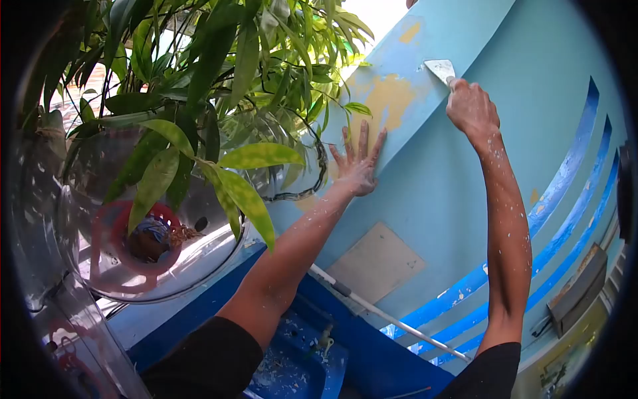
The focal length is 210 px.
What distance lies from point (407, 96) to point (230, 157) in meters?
0.440

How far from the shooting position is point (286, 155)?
13.3 centimetres

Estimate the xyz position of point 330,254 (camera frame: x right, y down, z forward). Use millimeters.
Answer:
(30, 204, 663)

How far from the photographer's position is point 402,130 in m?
0.431

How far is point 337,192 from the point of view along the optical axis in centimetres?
36.8

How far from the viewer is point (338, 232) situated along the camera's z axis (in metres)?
0.651

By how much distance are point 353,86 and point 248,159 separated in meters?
0.419

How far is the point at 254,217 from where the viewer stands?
0.102 m

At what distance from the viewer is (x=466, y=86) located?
0.227 metres

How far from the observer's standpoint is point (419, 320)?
2.148ft

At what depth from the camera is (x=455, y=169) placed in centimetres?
46.9

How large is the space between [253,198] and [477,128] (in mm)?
289

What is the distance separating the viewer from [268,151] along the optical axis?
126 mm

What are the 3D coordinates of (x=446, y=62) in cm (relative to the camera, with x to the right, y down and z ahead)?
(29.2, -30.6, 33.8)

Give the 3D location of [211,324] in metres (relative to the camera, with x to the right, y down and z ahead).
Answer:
(-0.115, 0.138, 0.159)

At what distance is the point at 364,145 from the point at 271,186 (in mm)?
351
